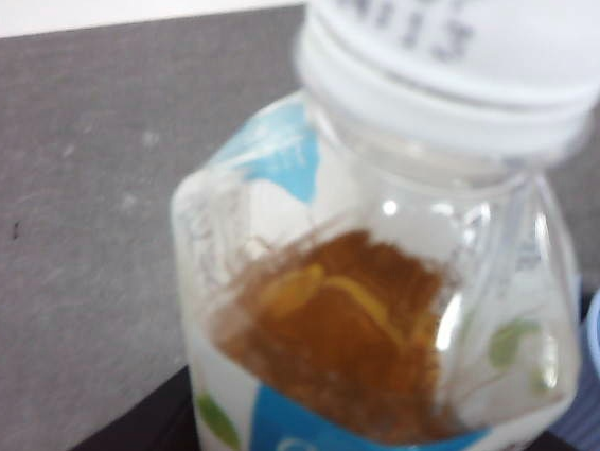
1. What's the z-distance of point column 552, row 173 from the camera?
38.1 centimeters
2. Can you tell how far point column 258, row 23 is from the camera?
54.4 centimeters
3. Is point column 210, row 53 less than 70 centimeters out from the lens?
yes
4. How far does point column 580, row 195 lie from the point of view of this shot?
36.3 centimeters
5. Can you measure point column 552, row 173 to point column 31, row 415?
39.3 centimeters
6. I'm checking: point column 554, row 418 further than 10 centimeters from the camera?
yes
